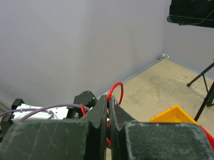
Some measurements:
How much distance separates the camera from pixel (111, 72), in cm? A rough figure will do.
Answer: 88 cm
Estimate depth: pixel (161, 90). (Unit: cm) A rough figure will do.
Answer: 78 cm
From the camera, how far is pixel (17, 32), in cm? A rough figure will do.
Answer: 52 cm
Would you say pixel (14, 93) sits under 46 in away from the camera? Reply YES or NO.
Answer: YES
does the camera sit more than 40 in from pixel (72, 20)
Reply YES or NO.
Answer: NO
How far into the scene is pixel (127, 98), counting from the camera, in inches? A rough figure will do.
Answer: 32 in
